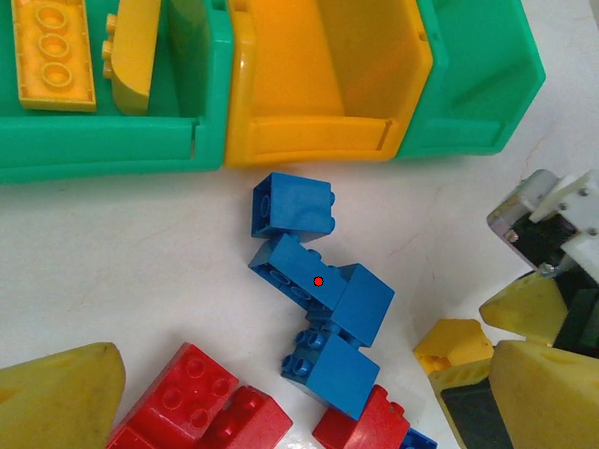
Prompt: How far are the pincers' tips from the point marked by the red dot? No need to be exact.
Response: Approximately 11 cm

